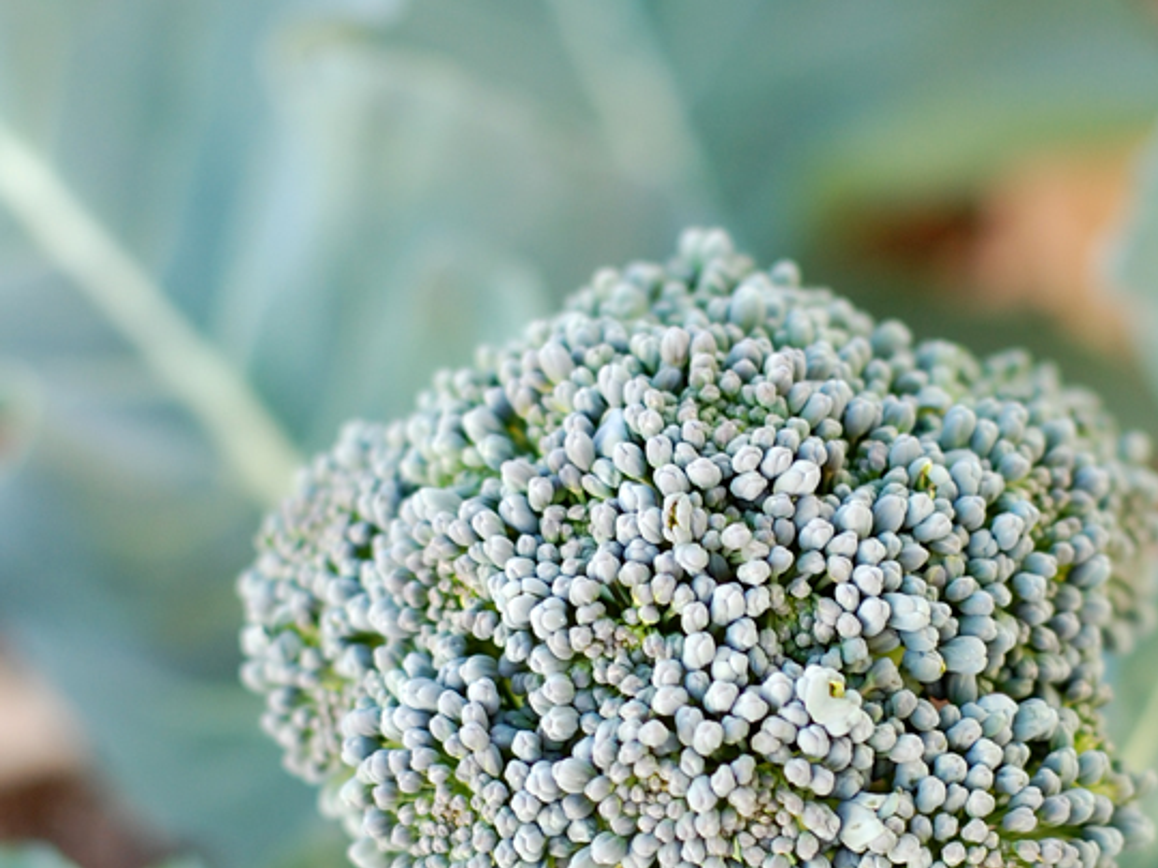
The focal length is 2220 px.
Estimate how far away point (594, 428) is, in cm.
20.9
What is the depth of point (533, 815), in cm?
20.2
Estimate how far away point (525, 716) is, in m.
0.206
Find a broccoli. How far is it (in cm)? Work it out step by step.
Position in the image: (725, 658)
Opposite edges: (248, 574), (1137, 780)
Span in pixels = √((1137 − 248)² + (780 − 574)²) = 913 px
Real span ≈ 8.5 cm
Distance = focal length × real span ÷ span in pixels = 2220 × 8.5 ÷ 913 = 20.7 cm
